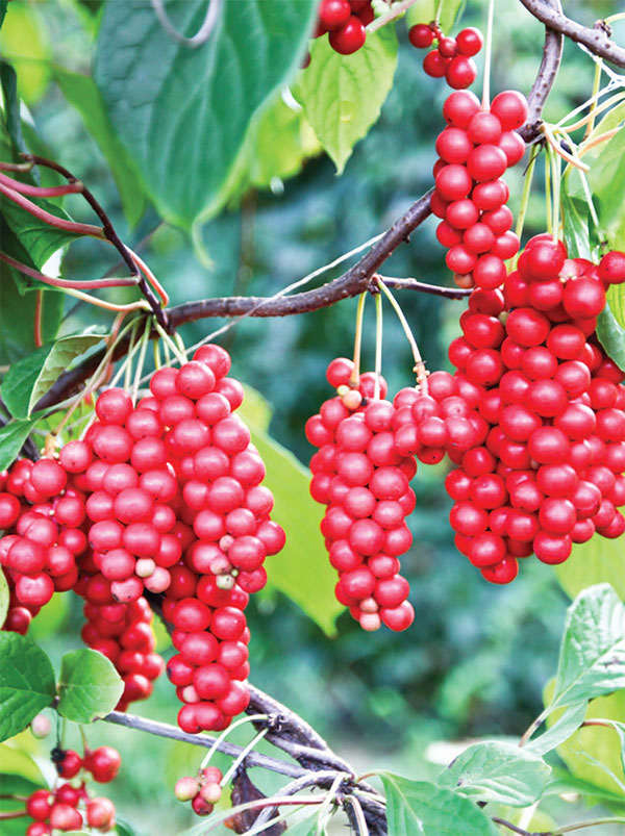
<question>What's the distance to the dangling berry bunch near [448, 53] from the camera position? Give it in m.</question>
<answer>From the lens, the dangling berry bunch near [448, 53] is about 0.290 m away.</answer>
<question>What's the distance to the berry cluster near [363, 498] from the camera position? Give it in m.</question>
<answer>From the lens, the berry cluster near [363, 498] is about 0.268 m away.</answer>
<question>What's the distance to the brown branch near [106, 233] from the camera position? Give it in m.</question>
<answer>From the lens, the brown branch near [106, 233] is about 0.277 m away.</answer>
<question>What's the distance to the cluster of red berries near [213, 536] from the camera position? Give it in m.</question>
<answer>From the lens, the cluster of red berries near [213, 536] is about 0.261 m away.</answer>
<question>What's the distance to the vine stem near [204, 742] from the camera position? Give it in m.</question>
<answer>From the lens, the vine stem near [204, 742] is about 0.273 m away.</answer>
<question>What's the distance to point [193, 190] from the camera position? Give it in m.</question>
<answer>From the lens, point [193, 190] is about 0.205 m away.</answer>
